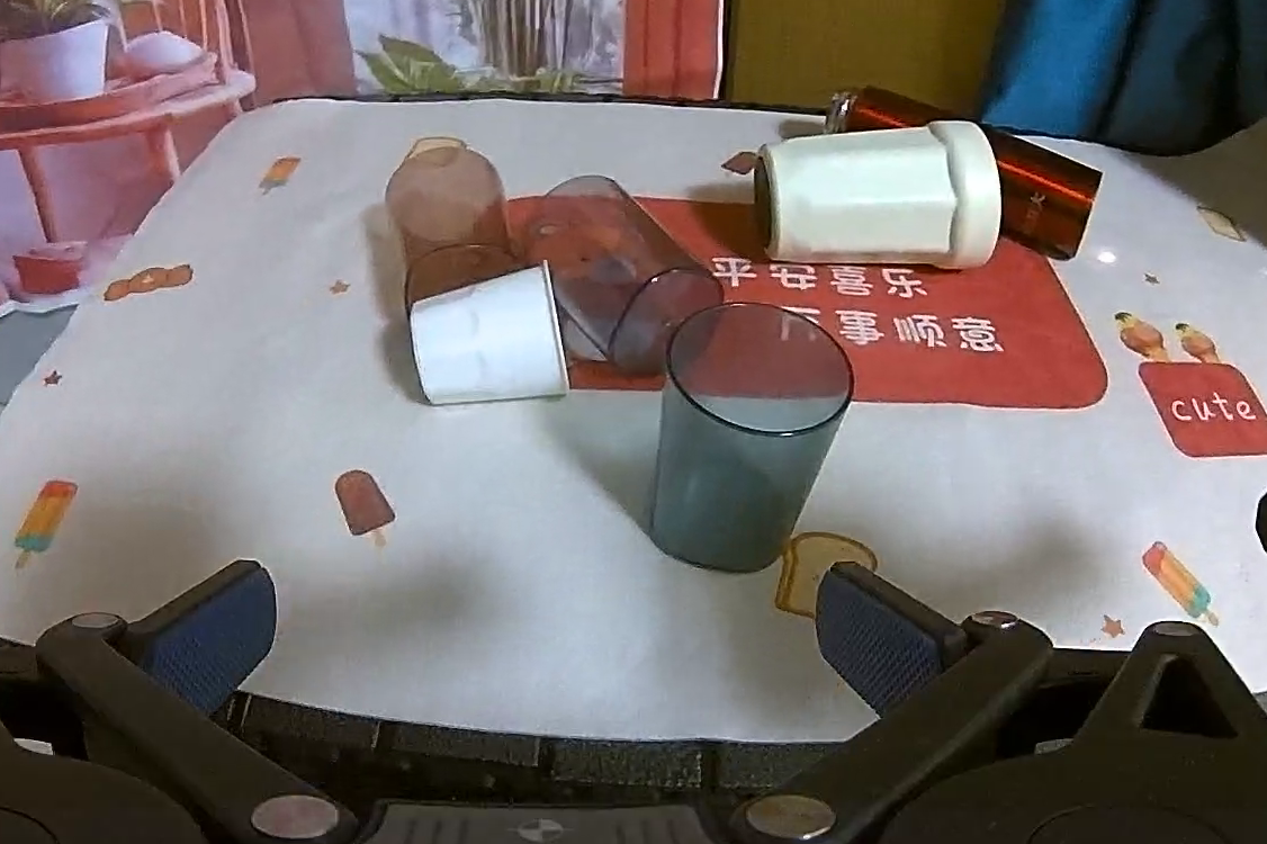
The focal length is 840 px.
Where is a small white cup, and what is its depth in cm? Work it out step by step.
Location: (488, 333)
Edge pixels: (411, 350), (560, 330)
Size in the image = √((560 - 411)² + (350 - 330)²) = 150 px
Real size ≈ 6.8 cm
Depth = focal length · real size / size in the image = 840 · 6.8 / 150 = 38.1 cm
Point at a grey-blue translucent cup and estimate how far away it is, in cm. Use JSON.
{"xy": [742, 440], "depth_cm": 27.3}
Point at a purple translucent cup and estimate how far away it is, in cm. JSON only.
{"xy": [629, 283], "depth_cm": 38.3}
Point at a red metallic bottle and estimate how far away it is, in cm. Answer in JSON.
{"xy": [1033, 176], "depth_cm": 47.0}
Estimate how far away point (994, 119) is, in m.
0.637
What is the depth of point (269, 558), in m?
0.342
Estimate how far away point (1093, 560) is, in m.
0.322
